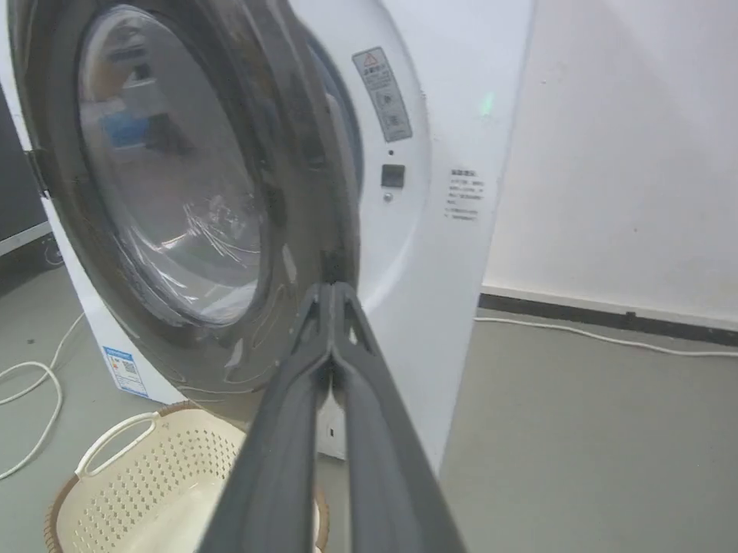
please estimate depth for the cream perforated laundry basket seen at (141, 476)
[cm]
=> 49.6 cm
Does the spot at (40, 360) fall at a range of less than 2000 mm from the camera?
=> yes
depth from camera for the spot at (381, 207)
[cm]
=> 39.1 cm
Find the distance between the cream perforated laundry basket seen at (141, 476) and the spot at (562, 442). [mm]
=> 685 mm
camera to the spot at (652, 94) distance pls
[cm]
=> 74.2 cm
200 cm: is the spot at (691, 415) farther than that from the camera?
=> no
